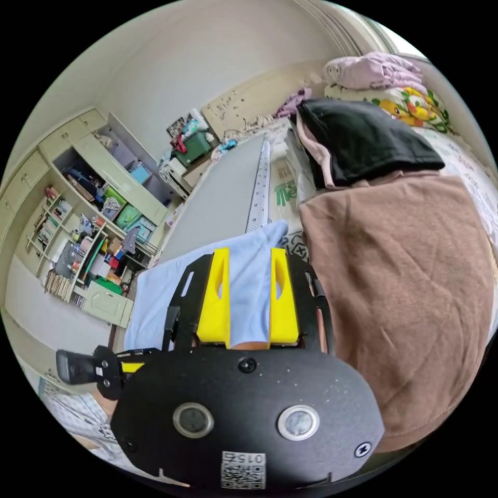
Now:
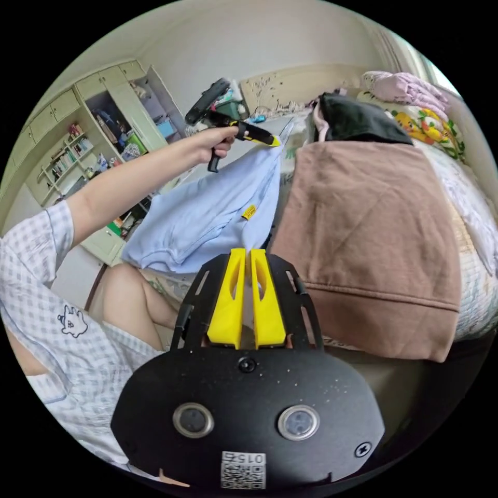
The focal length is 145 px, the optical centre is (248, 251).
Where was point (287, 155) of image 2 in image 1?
[278, 198]
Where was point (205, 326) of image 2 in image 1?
on the gripper
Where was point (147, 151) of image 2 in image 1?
[127, 202]
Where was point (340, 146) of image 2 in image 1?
[368, 199]
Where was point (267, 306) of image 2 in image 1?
moved
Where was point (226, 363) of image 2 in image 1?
on the gripper
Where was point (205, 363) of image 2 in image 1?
on the gripper
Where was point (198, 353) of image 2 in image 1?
on the gripper
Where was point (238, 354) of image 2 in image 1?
on the gripper
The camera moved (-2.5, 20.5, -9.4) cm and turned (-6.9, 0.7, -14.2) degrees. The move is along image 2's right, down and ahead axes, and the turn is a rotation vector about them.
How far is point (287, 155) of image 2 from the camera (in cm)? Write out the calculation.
In image 1: (278, 198)
Lens distortion: too large to triangulate
Depth ≈ 51.7 cm
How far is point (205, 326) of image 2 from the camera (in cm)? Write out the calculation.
In image 1: it moves with the camera, so can't triangulate
Depth ≈ 6.2 cm
